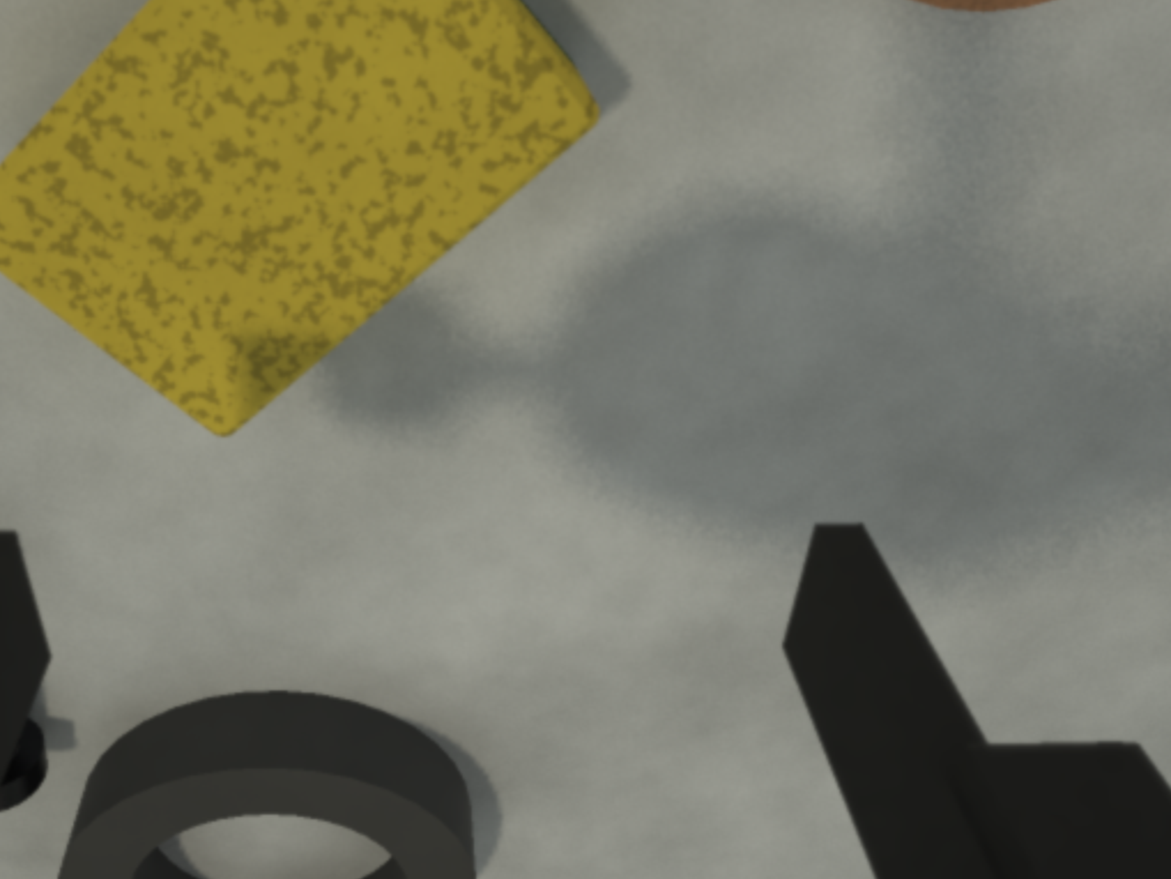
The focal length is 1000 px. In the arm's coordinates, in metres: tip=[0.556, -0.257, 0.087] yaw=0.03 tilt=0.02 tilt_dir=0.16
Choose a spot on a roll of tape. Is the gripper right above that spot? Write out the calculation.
Roll of tape: pixel (270, 774)
Spot straight below the gripper: (413, 274)
Error right in the picture ~ -0.037 m
Error up in the picture ~ -0.124 m
Picture right, in the arm's axes = (cos(yaw), sin(yaw)) = (cos(0.03), sin(0.03)) = (1.000, 0.030)
Picture up, in the arm's axes = (-sin(yaw), cos(yaw)) = (-0.030, 1.000)
Move = error right * picture right + error up * picture up = -0.037 * (1.000, 0.030) + (-0.124) * (-0.030, 1.000) = (-0.033, -0.125) m
Target = tip + move = (0.556, -0.257) + (-0.033, -0.125) = (0.523, -0.382) m
Distance to move = sqrt((-0.033)**2 + (-0.125)**2) = 0.129 m
Lined up (within 0.02 m)? 0.129 >= 0.02, so no
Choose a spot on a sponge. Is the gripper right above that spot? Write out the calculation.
Sponge: pixel (281, 134)
Spot straight below the gripper: (413, 274)
Error right in the picture ~ -0.021 m
Error up in the picture ~ 0.039 m
Picture right, in the arm's axes = (cos(yaw), sin(yaw)) = (cos(0.03), sin(0.03)) = (1.000, 0.030)
Picture up, in the arm's axes = (-sin(yaw), cos(yaw)) = (-0.030, 1.000)
Move = error right * picture right + error up * picture up = -0.021 * (1.000, 0.030) + 0.039 * (-0.030, 1.000) = (-0.022, 0.038) m
Target = tip + move = (0.556, -0.257) + (-0.022, 0.038) = (0.534, -0.219) m
Distance to move = sqrt((-0.022)**2 + 0.038**2) = 0.044 m
Lined up (within 0.02 m)? 0.044 >= 0.02, so no
